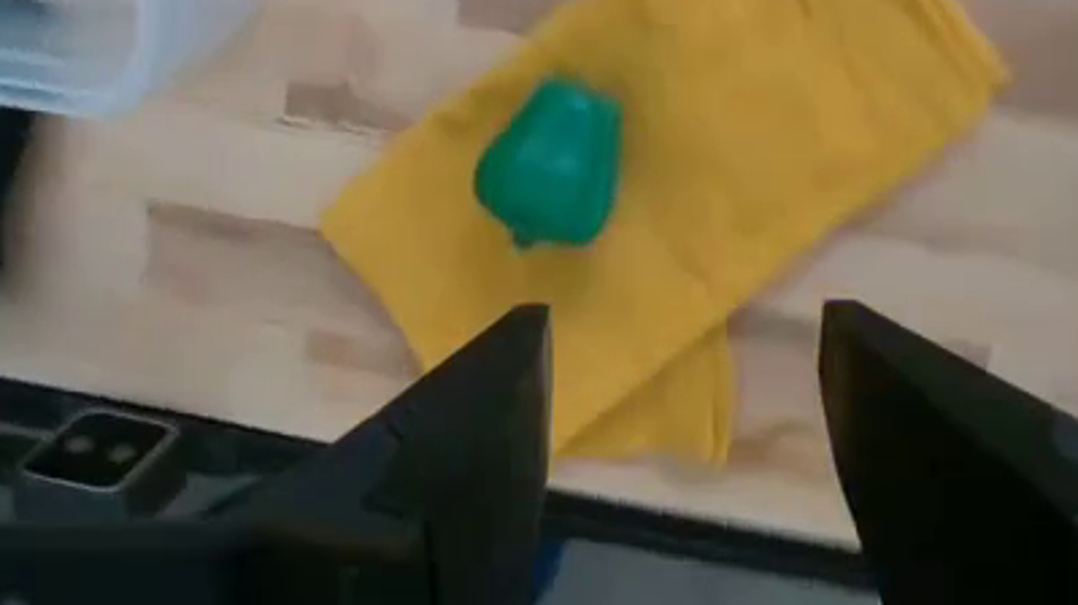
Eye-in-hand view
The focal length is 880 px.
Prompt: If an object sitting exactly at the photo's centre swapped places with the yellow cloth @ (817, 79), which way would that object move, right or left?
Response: right

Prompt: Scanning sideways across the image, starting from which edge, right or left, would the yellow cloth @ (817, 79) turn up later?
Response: left

